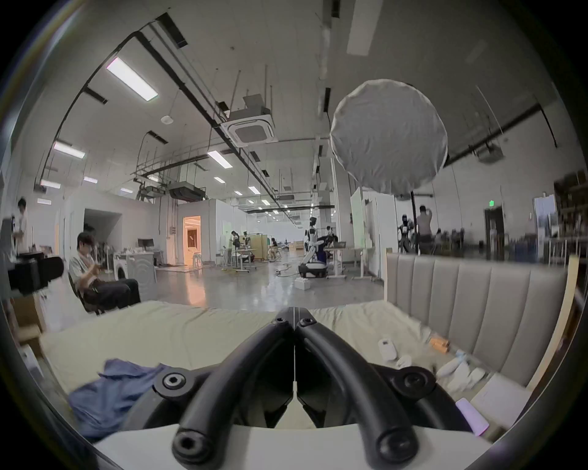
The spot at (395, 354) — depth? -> Looks like 441 millimeters.
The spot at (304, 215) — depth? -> Looks like 6186 millimeters.
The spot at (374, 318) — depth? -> Looks like 731 millimeters.
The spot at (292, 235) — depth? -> Looks like 6279 millimeters.
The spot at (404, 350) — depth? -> Looks like 438 millimeters.
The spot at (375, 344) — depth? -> Looks like 543 millimeters.
